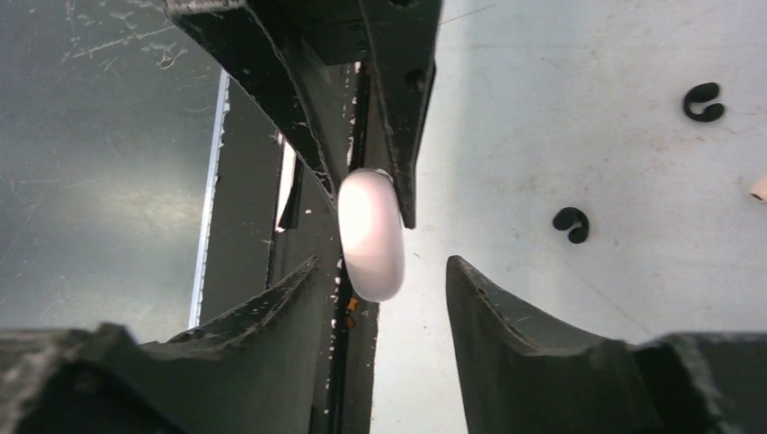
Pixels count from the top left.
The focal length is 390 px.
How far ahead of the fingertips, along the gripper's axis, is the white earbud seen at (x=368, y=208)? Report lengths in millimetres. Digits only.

13

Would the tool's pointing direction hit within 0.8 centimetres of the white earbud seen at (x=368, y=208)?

nope

